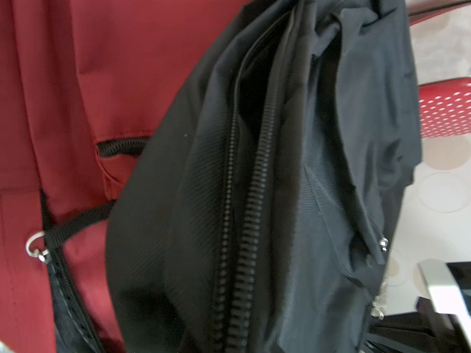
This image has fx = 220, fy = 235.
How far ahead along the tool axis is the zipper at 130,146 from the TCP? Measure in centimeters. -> 5.9 cm.
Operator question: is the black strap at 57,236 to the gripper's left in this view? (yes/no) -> Yes.
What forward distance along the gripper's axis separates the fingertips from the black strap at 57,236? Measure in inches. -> 1.1 in.
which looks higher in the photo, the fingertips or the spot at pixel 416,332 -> The fingertips.
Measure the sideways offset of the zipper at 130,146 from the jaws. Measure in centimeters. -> Left 5.5 cm.
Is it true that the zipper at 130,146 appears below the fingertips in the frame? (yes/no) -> No.
